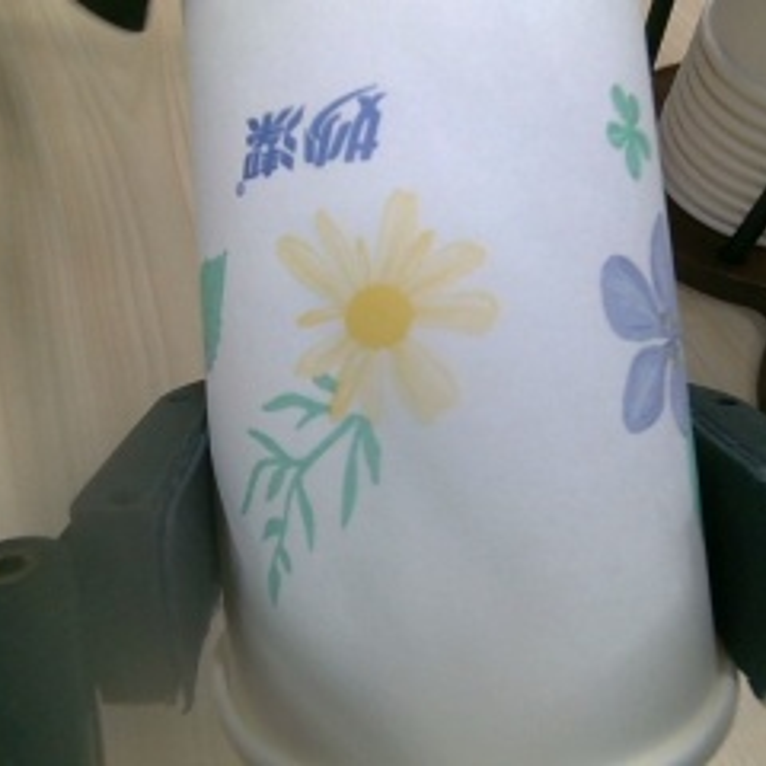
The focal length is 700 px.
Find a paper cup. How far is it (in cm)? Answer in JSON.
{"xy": [470, 614], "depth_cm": 6.3}
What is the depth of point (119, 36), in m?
0.280
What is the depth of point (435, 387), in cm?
6.4
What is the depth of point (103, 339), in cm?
20.9
